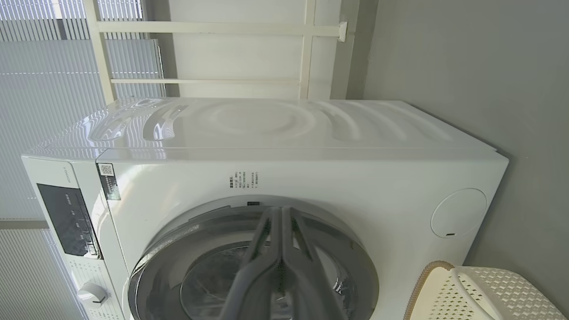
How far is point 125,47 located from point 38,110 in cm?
47.0

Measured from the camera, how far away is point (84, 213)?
42.8 centimetres

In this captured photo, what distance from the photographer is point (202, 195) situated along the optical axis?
0.418 m

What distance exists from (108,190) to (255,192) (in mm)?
213

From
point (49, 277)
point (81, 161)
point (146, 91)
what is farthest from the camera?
point (49, 277)

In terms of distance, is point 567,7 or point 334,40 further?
point 334,40

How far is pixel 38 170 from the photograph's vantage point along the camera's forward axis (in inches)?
15.51

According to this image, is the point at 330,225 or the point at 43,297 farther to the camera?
the point at 43,297

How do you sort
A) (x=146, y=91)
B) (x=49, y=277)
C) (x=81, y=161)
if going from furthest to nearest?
(x=49, y=277) → (x=146, y=91) → (x=81, y=161)

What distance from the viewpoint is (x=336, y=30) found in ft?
3.587

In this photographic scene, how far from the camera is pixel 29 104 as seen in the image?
1.088 m

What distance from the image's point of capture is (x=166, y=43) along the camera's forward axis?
103.9cm

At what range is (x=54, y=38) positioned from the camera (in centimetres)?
101.9

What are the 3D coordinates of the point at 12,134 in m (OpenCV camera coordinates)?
(-1.127, -0.108, 1.120)

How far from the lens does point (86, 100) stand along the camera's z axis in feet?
3.662

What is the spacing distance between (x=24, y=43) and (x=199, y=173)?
1.129 m

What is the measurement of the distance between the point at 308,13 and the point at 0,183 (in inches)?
58.80

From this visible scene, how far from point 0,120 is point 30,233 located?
1.846 ft

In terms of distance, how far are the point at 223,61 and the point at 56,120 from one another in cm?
73.3

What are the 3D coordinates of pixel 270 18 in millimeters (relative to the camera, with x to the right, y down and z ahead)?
(-55, -518, 1071)

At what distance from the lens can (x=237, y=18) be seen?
105.6 centimetres

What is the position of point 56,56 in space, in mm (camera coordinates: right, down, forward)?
(-860, -391, 1042)

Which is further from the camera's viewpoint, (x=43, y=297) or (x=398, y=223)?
(x=43, y=297)
